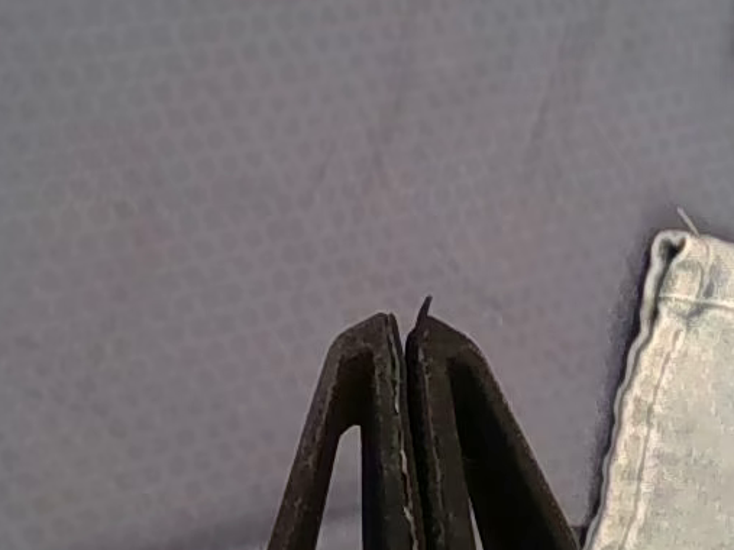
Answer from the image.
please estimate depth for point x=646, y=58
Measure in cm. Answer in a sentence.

Its depth is about 33.5 centimetres.

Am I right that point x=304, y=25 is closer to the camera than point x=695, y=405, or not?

yes

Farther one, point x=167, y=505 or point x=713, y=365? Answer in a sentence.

Point x=713, y=365 is farther.

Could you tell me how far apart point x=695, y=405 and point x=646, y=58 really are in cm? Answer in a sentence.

That's roughly 12.2 centimetres.

